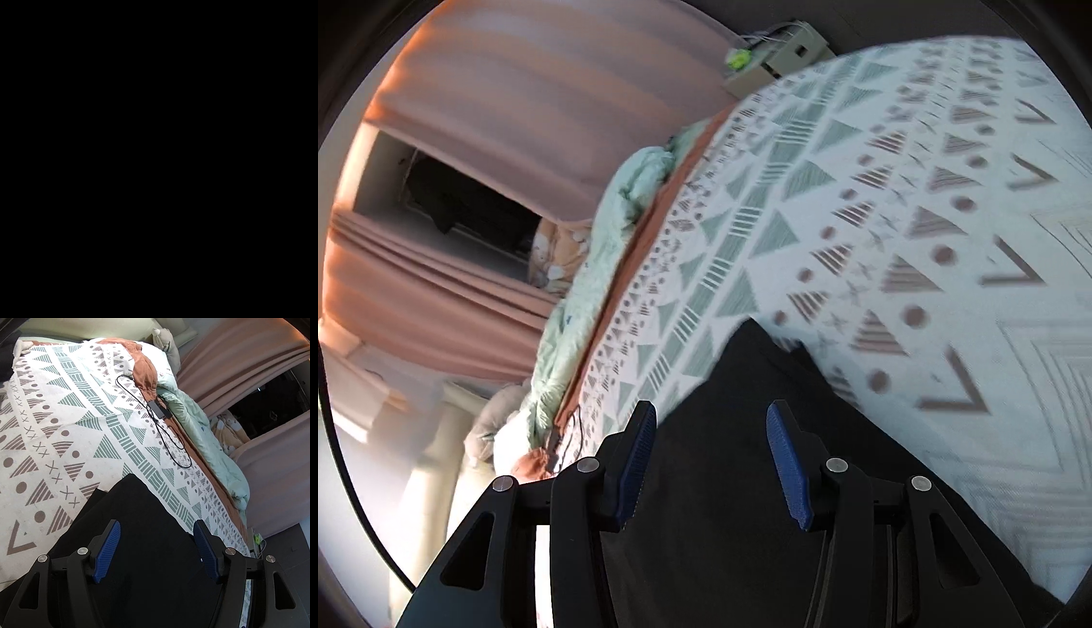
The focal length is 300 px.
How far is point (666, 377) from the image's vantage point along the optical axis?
40.7 cm

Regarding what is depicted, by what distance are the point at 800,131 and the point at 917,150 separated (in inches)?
8.39

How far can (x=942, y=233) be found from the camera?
145mm

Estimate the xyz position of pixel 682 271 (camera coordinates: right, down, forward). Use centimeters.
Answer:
(-4.2, -10.0, 48.3)

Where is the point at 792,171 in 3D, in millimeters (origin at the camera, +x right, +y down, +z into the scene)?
(106, -202, 325)

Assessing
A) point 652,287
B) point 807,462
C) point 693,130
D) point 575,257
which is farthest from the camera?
point 575,257

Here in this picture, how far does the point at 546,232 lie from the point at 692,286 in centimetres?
128.1

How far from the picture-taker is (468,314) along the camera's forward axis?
4.016 feet

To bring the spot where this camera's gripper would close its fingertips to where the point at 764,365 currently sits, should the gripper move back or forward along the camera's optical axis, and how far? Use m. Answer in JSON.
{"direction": "forward", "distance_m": 0.110}

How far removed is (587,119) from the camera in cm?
99.7

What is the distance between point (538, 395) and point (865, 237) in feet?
4.11

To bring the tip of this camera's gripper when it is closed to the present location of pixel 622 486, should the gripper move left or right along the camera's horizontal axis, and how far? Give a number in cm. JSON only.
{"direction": "left", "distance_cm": 2.4}

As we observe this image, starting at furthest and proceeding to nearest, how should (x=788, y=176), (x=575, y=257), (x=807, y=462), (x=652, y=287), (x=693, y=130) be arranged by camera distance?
(x=575, y=257)
(x=693, y=130)
(x=652, y=287)
(x=788, y=176)
(x=807, y=462)

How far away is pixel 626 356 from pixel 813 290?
1.345ft

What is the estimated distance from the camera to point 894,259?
6.94 inches

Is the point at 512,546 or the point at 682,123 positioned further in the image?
the point at 682,123

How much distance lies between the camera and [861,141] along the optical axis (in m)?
0.24

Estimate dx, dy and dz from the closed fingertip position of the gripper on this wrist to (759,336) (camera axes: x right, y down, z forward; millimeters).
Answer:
(45, -33, 128)

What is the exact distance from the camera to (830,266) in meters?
0.23

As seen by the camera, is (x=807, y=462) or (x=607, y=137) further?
(x=607, y=137)

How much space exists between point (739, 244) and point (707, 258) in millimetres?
71

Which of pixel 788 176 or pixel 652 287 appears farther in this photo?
pixel 652 287

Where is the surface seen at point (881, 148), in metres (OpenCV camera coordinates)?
(0.166, -0.175, 0.209)

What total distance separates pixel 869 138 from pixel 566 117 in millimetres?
1301

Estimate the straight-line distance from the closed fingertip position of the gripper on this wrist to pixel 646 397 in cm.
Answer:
32.3

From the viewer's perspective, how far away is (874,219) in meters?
0.20

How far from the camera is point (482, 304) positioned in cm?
124.5
